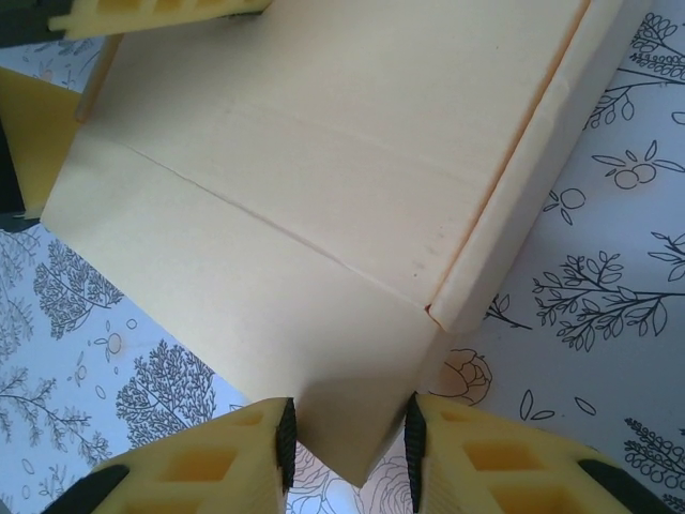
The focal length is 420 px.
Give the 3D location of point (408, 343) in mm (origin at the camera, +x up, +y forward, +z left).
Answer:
(-18, 86, -13)

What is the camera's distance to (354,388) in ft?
0.295

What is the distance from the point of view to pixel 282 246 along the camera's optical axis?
0.335ft

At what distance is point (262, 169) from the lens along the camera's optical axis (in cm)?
10.9

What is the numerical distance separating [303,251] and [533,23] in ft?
0.224

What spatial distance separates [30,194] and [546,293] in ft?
0.572

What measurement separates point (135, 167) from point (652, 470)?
161 mm

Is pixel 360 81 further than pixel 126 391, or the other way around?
pixel 126 391

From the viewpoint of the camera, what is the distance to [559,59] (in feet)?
0.269

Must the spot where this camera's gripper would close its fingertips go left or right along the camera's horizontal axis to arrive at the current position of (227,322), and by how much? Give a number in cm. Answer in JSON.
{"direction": "left", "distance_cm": 3.2}

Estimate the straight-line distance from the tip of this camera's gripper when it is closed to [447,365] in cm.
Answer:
3.7

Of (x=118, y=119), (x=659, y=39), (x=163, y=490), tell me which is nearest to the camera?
(x=163, y=490)

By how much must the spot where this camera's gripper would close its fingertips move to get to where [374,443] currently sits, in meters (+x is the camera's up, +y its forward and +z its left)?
(-0.004, -0.006, -0.005)

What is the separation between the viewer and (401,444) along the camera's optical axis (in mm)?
120

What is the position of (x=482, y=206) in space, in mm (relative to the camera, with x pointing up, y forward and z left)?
(10, 83, -27)

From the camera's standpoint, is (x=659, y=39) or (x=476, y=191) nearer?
(x=476, y=191)

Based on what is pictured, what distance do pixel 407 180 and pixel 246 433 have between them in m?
0.059

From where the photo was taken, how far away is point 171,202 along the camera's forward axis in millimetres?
123

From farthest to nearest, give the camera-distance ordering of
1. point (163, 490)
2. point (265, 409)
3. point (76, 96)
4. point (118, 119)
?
1. point (76, 96)
2. point (118, 119)
3. point (265, 409)
4. point (163, 490)

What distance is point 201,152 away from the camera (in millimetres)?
120

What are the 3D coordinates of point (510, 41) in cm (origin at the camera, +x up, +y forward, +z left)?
(4.5, 8.6, -3.4)

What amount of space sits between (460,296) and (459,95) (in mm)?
43

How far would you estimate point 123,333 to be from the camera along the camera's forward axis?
18.2cm

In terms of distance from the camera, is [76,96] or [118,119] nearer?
[118,119]

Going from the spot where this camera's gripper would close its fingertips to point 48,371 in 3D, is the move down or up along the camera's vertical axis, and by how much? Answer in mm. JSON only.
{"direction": "down", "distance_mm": 21}

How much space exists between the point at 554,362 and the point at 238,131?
104mm

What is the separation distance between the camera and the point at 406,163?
0.092m
